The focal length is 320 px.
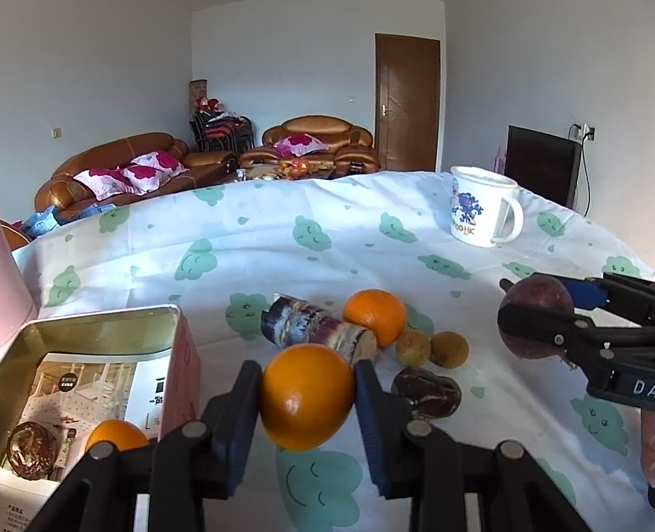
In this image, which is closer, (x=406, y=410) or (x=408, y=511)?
(x=406, y=410)

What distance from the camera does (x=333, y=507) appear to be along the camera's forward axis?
120 mm

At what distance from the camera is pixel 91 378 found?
17.5 centimetres

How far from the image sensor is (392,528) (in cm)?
10.9

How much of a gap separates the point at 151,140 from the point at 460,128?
137.27 inches

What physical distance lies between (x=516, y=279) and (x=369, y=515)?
0.31 metres

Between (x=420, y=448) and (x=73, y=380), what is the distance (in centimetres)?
24.2

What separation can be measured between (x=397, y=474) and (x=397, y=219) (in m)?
0.41

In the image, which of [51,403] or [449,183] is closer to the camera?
[51,403]

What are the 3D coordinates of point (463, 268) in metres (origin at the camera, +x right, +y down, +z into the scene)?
(0.158, 0.001, 0.343)

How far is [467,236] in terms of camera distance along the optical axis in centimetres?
40.7

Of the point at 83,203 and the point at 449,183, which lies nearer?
the point at 449,183

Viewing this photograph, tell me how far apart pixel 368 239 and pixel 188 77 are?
4.64 meters

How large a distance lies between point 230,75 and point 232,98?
14.57 inches

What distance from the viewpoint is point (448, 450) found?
6.5cm

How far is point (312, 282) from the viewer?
1.004 feet

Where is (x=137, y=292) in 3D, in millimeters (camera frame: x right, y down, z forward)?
(-196, 25, 284)

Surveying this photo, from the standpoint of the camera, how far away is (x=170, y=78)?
10.598ft

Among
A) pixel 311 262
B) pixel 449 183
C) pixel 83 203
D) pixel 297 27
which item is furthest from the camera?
pixel 297 27

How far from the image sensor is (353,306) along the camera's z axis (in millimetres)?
224

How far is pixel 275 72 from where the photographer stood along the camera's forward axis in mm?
3666

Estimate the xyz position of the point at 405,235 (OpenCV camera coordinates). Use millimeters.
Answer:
(107, -42, 422)

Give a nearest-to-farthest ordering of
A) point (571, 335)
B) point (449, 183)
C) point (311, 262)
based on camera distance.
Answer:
point (571, 335) < point (311, 262) < point (449, 183)
